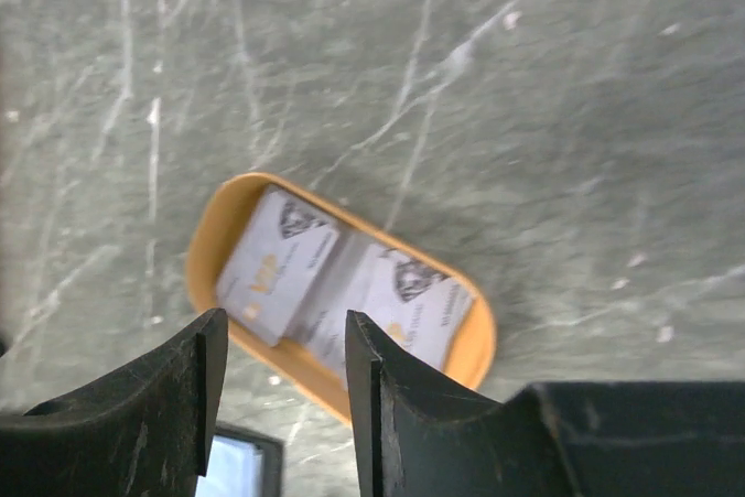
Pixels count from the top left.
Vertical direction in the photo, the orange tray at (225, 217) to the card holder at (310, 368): down.
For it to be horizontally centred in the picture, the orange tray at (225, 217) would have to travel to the right.
